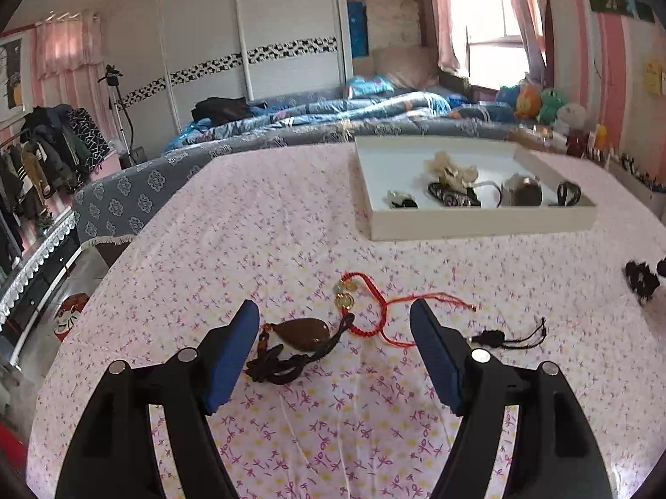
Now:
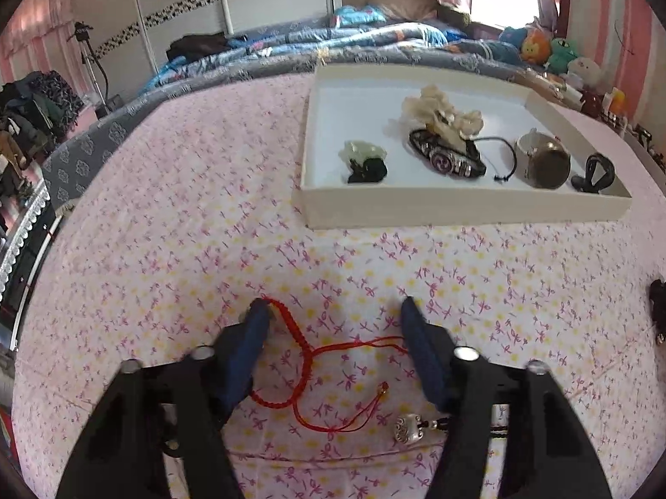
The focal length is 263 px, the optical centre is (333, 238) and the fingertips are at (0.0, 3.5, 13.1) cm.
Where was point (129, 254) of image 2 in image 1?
[226, 257]
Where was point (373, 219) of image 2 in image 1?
[414, 232]
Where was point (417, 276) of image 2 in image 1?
[443, 263]
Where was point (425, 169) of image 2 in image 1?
[440, 206]
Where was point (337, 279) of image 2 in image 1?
[395, 265]
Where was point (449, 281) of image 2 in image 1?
[463, 265]
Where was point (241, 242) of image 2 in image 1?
[327, 248]
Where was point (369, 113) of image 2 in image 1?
[399, 172]
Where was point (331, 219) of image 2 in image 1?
[387, 232]
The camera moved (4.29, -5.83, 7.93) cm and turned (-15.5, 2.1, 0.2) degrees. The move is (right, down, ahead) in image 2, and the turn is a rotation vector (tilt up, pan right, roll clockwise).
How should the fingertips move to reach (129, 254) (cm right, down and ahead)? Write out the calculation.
Match in image 1: (226, 257)
Lens distortion: too large to triangulate
Depth by eye ≈ 15.8 cm
Right of the camera ≈ -15.7 cm
Down from the camera ≈ 1.2 cm
From the fingertips = (right, down, depth) − fingertips = (-15.7, 1.2, 15.8) − (0.0, 3.5, 13.1) = (-15.7, -2.3, 2.7) cm
Would closing now pinch that exact spot? no
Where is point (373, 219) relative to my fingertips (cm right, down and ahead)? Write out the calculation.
Match in image 1: (414, 232)
Lens distortion: small
Corrected for the turn = (414, 232) rotated by (15.5, -2.1, -0.2) degrees = (407, 159)
Shift in y = 159 − 219 = -60 px
Pixels from centre = 159 − 238 = -79 px
Depth = (focal length × move down − pixels from centre × move ahead) / shift = (263 × (-5.83) − (-79) × 7.93) / (-60) = (-1533.29 − (-626.47)) / (-60) = -906.82 / (-60) = 15.1 cm
Right of the camera = (x − centre x) × depth / focal length = (373 − 333) × 15.1 / 263 = 2.3 cm
Down from the camera = (y − centre y) × depth / focal length = (219 − 238) × 15.1 / 263 = -1.1 cm
From the fingertips = (right, down, depth) − fingertips = (2.3, -1.1, 15.1) − (0.0, 3.5, 13.1) = (2.3, -4.6, 2.0) cm
Would closing now pinch that exact spot? no
